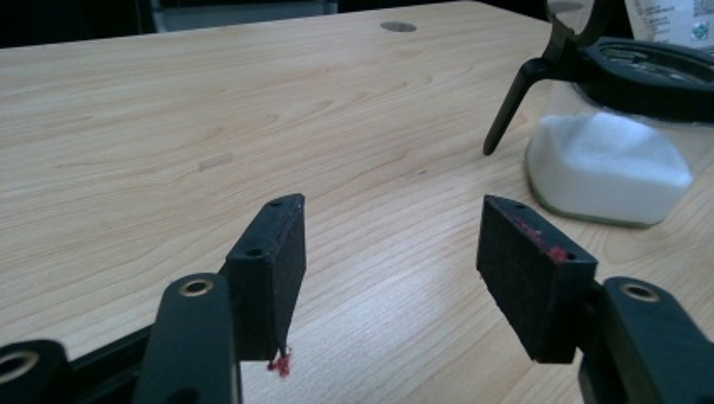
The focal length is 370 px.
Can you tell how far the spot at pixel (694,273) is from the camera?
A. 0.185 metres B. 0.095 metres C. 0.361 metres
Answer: A. 0.185 metres
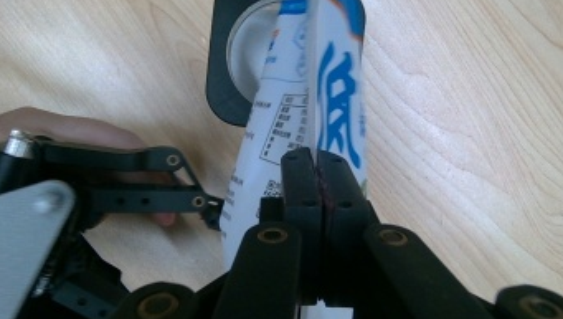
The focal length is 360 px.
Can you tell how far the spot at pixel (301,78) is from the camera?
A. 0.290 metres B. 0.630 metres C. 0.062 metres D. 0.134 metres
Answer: D. 0.134 metres
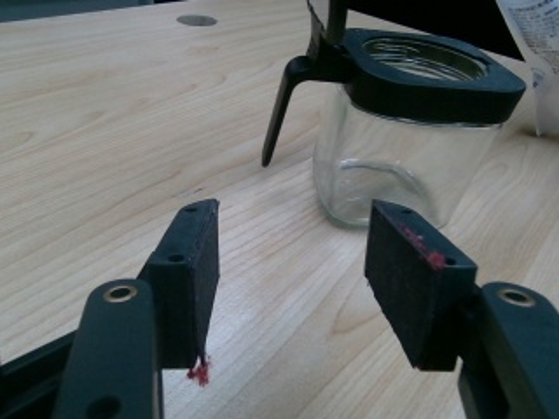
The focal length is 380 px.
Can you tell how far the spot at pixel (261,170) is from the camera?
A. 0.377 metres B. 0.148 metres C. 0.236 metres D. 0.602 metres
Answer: C. 0.236 metres
